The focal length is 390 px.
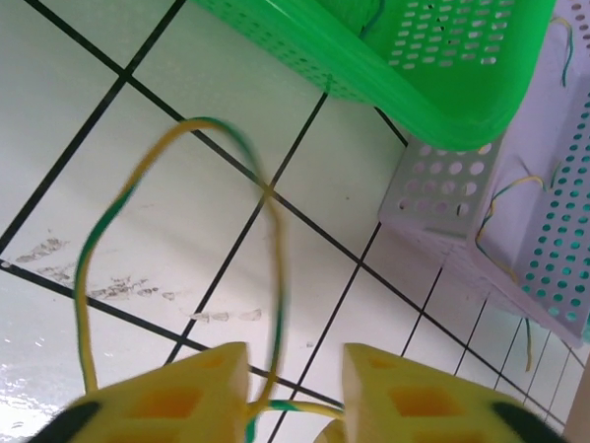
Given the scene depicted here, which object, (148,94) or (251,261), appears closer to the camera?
(148,94)

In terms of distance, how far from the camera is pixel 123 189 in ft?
0.611

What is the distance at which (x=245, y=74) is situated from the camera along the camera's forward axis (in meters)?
0.219

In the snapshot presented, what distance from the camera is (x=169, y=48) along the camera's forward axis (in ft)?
0.631

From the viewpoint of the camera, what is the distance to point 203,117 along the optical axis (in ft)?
0.676

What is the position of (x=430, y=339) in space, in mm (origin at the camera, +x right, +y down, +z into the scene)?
(127, 111, 366)

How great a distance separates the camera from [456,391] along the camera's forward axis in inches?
2.69

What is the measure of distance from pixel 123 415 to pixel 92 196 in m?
0.144

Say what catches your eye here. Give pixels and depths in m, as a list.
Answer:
- green basket (410, 98): 0.157 m

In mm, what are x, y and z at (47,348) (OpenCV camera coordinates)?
(-115, 59, 178)

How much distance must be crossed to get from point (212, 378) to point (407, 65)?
0.775 feet

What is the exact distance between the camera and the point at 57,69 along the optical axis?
0.544 feet

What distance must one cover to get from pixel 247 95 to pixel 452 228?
0.146 m

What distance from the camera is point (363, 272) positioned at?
29.8 cm

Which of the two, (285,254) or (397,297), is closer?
(285,254)

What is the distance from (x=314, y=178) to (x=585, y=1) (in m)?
0.367

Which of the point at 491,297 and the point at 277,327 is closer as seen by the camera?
the point at 277,327

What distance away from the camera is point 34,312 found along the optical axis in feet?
0.568
